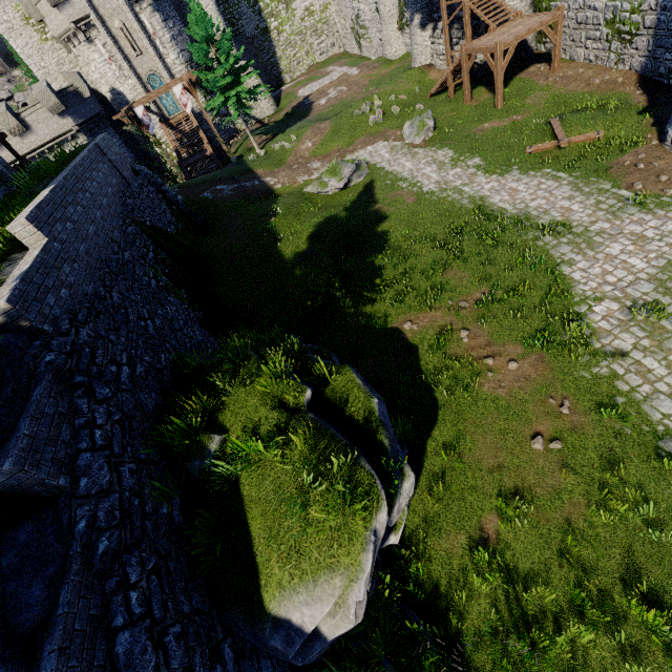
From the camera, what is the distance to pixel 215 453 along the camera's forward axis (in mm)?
6621

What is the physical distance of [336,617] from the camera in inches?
205

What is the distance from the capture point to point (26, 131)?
3055 centimetres

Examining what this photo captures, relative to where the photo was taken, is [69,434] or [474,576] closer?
[69,434]

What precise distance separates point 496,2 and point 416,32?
361 inches

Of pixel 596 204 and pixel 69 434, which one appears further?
pixel 596 204

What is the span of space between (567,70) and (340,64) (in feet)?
108

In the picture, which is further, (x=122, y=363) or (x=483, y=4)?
(x=483, y=4)

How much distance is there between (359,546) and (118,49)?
1819 inches

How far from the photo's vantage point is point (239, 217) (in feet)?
68.2

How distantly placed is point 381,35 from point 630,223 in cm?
4143

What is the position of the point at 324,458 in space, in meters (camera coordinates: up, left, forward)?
(-2.20, 0.20, 6.05)

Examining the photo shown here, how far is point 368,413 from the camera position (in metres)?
7.13

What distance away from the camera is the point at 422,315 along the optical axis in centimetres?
1217

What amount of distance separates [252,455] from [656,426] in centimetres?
888

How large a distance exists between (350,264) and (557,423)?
10.4 metres

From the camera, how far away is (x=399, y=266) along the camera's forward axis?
14461 millimetres

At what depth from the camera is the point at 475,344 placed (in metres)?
10.6

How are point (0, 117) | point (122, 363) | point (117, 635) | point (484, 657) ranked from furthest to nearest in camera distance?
1. point (0, 117)
2. point (122, 363)
3. point (484, 657)
4. point (117, 635)

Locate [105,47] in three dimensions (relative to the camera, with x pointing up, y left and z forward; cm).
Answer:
(2772, 2216, 3231)

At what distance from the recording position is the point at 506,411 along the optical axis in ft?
29.3

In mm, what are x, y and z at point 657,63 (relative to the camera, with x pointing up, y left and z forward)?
(12690, -14988, 15648)

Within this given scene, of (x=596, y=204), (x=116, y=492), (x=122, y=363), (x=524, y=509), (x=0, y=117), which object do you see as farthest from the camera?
(x=0, y=117)
